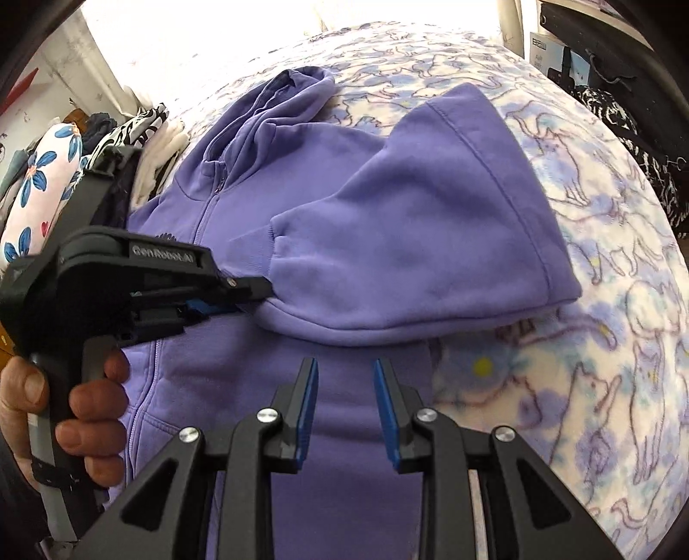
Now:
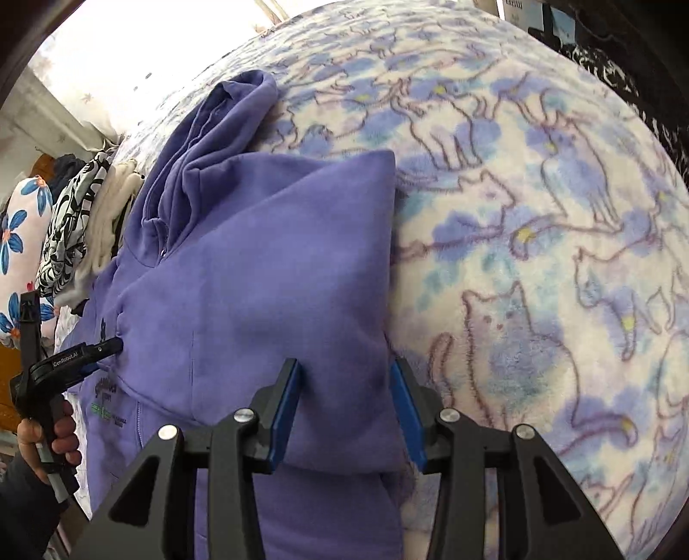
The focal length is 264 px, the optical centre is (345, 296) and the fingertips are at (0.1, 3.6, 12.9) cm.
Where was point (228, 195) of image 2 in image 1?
[291, 151]
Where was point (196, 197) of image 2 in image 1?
[265, 147]
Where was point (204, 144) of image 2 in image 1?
[277, 110]
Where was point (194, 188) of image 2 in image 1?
[267, 139]
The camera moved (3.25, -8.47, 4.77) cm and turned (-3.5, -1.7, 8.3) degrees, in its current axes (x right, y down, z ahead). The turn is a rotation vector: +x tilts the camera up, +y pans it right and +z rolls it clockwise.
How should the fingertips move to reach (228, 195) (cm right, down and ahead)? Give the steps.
Match in image 1: (291, 151)
Lens distortion: too large to triangulate
Depth ≈ 22.6 cm
Right of the camera ≈ -11.5 cm
Down from the camera ≈ -9.9 cm
From the fingertips = (right, down, depth) − fingertips = (-11.5, -9.9, 22.6) − (0.1, 3.6, 12.9) = (-11.6, -13.5, 9.7) cm
Is that point where the fingertips would close? no
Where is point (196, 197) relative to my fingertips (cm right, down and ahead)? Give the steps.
Match in image 1: (265, 147)
Lens distortion: too large to triangulate
Depth ≈ 21.8 cm
Right of the camera ≈ -14.8 cm
Down from the camera ≈ -9.8 cm
From the fingertips = (right, down, depth) − fingertips = (-14.8, -9.8, 21.8) − (0.1, 3.6, 12.9) = (-14.9, -13.4, 8.9) cm
Is that point where the fingertips would close? no
